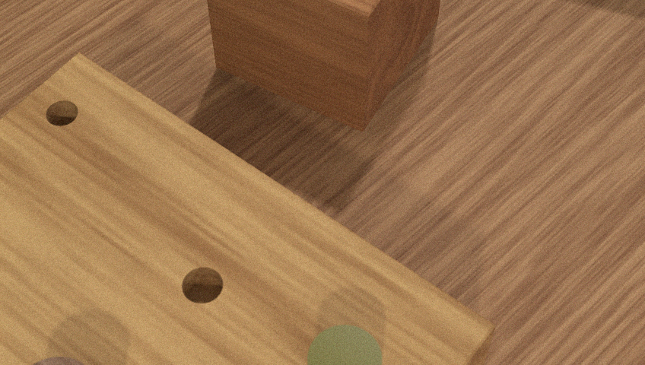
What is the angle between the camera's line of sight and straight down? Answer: 33°.
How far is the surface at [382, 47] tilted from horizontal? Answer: 90°.
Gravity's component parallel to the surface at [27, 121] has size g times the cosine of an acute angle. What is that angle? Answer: 90°.
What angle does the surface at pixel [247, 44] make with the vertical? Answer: 0°.
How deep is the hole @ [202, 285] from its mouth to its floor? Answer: 7 mm.
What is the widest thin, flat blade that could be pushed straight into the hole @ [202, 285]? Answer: 8 mm.
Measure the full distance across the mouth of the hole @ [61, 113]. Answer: 7 mm.
